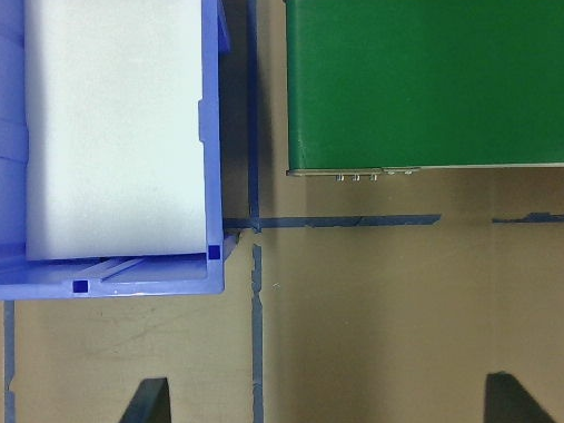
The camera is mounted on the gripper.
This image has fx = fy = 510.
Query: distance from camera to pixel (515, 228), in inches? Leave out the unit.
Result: 20.0
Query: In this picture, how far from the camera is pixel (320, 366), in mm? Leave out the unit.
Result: 506
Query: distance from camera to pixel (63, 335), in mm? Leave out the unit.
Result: 502
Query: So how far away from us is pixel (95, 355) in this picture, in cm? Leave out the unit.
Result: 50.2
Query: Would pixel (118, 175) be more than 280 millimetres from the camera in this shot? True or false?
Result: True.
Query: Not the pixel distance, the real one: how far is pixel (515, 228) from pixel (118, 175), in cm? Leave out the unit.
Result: 38.5
